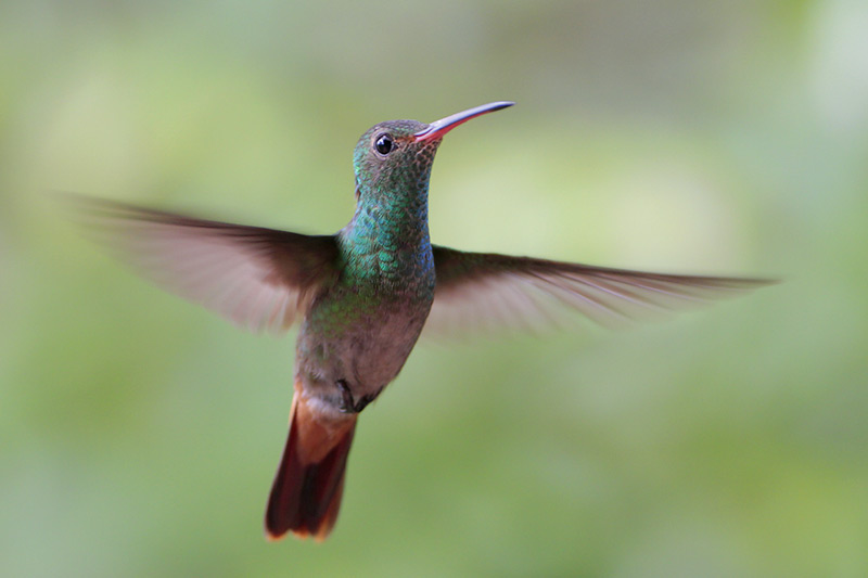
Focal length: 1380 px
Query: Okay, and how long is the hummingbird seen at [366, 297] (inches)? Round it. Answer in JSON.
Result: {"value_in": 4}
